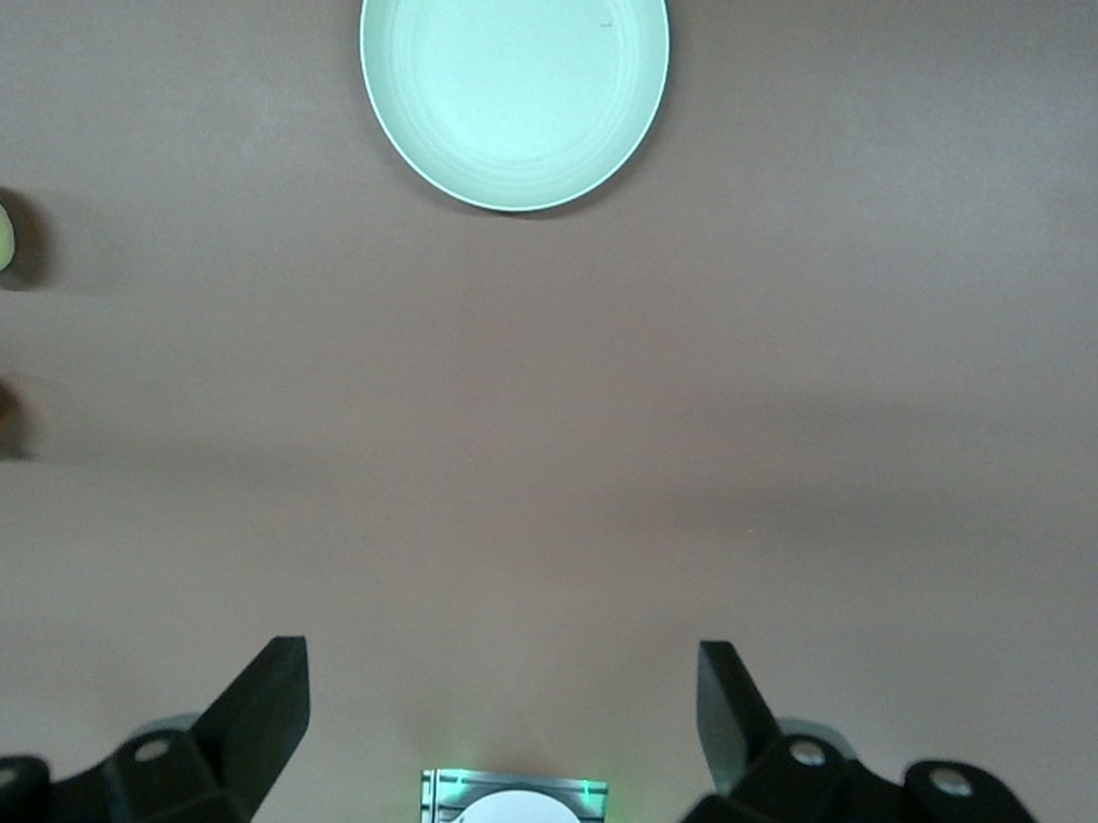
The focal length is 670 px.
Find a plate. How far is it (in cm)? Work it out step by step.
Location: (517, 102)
Opposite edges: (373, 105), (657, 105)
Apparent size = 657 - 373 = 284 px
Physical size ≈ 21.6 cm
Depth = focal length × physical size / apparent size = 670 × 21.6 / 284 = 51.0 cm
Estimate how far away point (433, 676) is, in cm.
65.5
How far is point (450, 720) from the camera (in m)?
0.668
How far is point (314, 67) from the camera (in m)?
0.511
